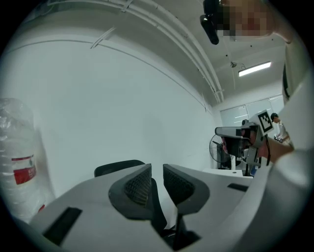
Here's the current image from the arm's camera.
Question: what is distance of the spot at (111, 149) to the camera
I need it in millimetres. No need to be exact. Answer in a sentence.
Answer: As far as I can tell, the spot at (111, 149) is 417mm from the camera.

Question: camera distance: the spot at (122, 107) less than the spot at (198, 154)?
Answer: Yes

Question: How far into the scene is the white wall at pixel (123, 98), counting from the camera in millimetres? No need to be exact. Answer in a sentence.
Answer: Looking through the camera, the white wall at pixel (123, 98) is about 528mm away.

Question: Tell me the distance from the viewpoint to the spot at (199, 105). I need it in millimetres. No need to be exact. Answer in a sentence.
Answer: The spot at (199, 105) appears at a camera distance of 1650mm.

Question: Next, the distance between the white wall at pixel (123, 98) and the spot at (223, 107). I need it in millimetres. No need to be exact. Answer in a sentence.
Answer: A string stretched from the white wall at pixel (123, 98) to the spot at (223, 107) would measure 3747mm.

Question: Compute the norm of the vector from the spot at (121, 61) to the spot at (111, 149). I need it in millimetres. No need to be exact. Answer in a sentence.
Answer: The distance separating the spot at (121, 61) and the spot at (111, 149) is roughly 814mm.

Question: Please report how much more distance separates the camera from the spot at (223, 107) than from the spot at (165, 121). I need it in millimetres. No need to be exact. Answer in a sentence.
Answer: Relative to the spot at (165, 121), the spot at (223, 107) is further back by 1724mm.

